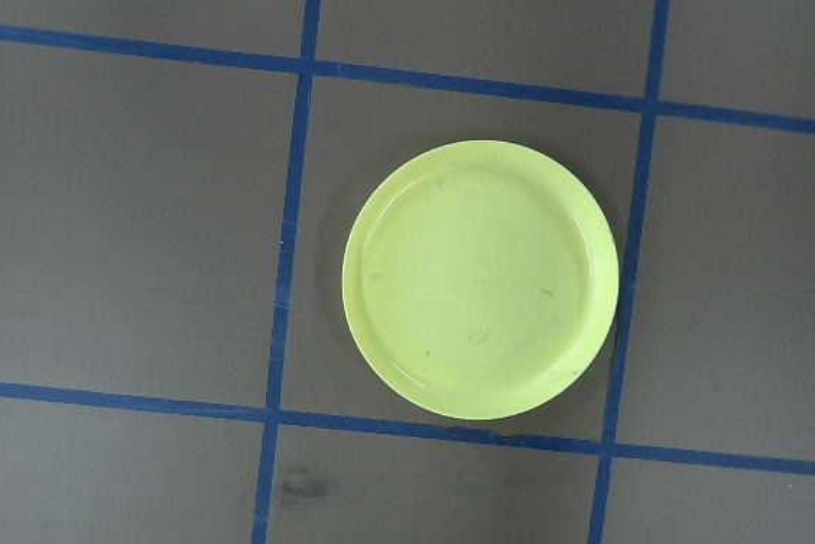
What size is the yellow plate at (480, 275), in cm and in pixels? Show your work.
True size ≈ 18.6 cm
Edge pixels: (480, 141), (480, 420)
Apparent size = 420 - 141 = 279 px
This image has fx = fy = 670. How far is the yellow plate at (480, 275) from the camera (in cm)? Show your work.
Depth = focal length · true size / apparent size = 670 · 18.6 / 279 = 44.7 cm
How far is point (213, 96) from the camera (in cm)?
44.7
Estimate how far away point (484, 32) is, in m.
0.45
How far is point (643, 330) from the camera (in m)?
0.47
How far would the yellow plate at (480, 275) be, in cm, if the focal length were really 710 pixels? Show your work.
Depth = focal length · true size / apparent size = 710 · 18.6 / 279 = 47.3 cm
